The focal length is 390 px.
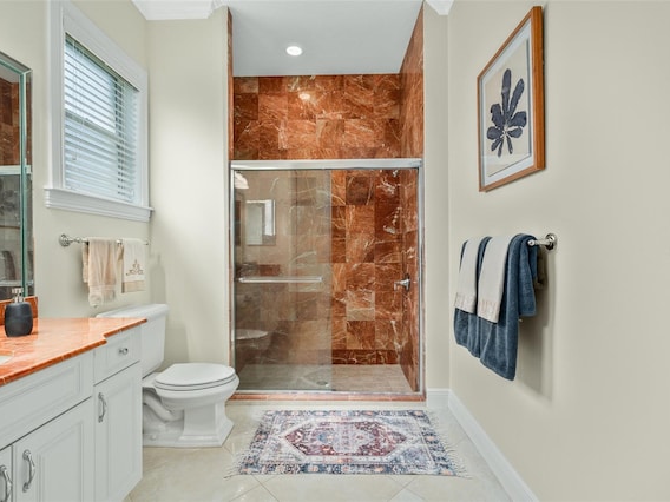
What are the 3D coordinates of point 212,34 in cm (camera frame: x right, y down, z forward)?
(-84, -148, 268)

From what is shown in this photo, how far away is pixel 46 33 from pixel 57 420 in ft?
5.63

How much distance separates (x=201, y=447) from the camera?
2.15 metres

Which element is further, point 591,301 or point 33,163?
point 33,163

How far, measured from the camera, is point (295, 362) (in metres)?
2.89

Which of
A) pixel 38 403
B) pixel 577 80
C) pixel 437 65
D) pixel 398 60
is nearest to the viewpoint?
pixel 38 403

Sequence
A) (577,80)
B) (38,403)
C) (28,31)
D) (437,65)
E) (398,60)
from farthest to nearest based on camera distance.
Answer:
(398,60), (437,65), (28,31), (577,80), (38,403)

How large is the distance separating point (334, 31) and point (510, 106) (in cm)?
178

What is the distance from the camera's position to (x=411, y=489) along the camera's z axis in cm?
177

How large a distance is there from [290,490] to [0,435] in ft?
3.96

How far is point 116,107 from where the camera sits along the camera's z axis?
2.44 metres

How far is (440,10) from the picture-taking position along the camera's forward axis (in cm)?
259

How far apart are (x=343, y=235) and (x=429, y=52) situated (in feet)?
4.94

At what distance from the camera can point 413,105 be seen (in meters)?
2.95

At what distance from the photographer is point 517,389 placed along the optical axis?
165 centimetres

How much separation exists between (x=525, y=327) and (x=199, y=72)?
100 inches

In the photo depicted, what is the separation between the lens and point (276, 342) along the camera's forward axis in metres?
2.88

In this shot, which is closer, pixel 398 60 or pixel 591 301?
pixel 591 301

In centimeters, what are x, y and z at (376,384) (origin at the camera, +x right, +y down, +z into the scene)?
(32, 103, 301)

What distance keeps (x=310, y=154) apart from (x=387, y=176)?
2.87ft

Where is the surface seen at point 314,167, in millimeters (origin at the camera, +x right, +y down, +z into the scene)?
(-149, -600, 2824)

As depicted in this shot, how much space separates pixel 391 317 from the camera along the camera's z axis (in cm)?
350

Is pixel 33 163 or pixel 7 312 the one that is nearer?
pixel 7 312
